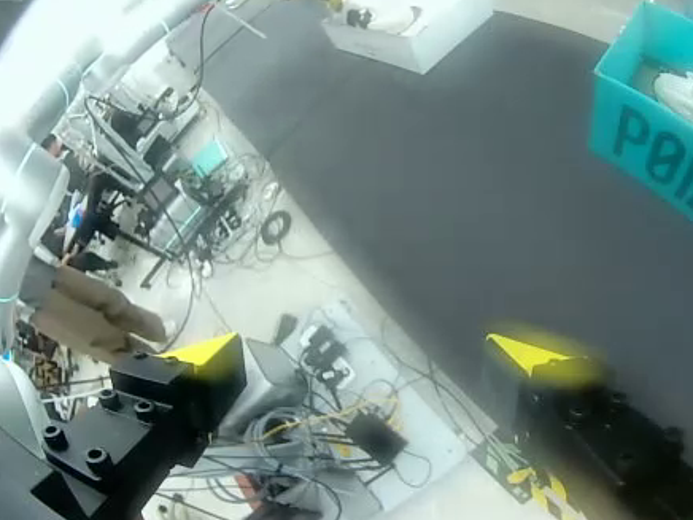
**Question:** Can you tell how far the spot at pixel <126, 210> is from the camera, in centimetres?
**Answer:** Roughly 286.8 cm.

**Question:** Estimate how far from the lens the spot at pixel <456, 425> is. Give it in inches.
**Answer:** Approximately 38.6 in.

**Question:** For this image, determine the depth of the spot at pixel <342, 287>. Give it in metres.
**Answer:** Approximately 1.449 m.

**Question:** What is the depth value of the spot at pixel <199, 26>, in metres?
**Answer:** The spot at pixel <199, 26> sits about 2.185 m away.

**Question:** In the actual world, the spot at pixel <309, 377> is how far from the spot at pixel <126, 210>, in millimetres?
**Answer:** Close to 2819 mm.

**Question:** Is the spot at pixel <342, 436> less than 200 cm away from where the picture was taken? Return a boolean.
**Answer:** True

